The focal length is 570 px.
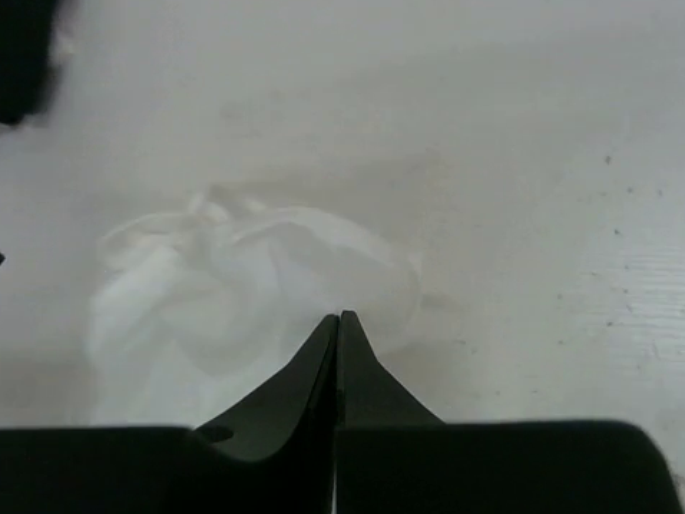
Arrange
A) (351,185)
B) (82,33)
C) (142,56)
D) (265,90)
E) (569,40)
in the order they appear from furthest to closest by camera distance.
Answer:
1. (82,33)
2. (142,56)
3. (265,90)
4. (351,185)
5. (569,40)

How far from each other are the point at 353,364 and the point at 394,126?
0.274 metres

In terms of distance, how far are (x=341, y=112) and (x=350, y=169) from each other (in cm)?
4.4

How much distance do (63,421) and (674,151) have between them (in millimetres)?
452

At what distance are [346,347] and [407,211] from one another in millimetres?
231

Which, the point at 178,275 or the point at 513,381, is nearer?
the point at 513,381

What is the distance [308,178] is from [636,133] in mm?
200

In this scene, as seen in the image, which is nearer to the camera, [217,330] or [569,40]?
[569,40]

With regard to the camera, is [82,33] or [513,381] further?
[82,33]

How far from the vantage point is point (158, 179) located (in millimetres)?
451

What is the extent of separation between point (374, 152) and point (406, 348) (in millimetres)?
127

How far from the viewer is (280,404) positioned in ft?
0.287

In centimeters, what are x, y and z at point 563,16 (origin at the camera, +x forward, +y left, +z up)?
(32.3, -13.0, 14.1)

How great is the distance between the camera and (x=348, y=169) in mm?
368

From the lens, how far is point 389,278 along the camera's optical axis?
1.100ft

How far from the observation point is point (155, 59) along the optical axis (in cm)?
48.9

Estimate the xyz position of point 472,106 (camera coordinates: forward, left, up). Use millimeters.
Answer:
(337, -78, 91)

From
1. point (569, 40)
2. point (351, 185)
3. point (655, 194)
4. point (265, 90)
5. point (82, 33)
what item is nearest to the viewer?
point (655, 194)

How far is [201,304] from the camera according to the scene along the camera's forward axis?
1.308 ft

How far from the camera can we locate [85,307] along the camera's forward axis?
0.456 meters

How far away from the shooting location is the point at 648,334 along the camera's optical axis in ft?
0.868

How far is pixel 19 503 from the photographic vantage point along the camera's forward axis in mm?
32

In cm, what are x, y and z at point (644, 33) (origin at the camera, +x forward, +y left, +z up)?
(29.8, -16.4, 12.2)
